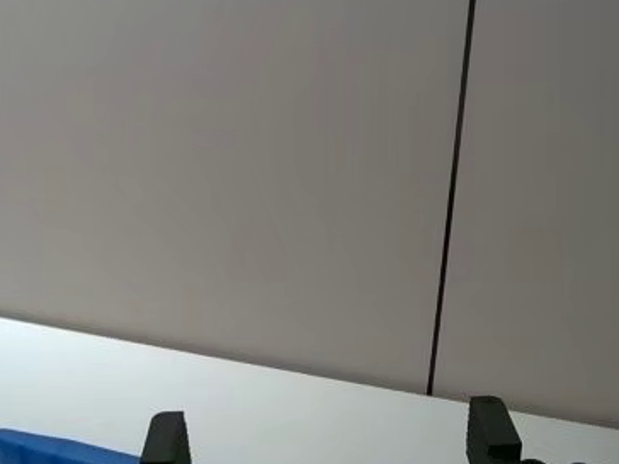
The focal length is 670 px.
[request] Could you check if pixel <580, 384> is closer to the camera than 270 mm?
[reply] no
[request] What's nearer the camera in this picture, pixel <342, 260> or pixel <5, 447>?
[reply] pixel <5, 447>
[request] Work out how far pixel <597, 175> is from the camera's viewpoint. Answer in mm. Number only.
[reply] 476
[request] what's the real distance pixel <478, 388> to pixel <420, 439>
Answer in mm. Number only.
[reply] 80
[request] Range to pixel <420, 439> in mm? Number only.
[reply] 508
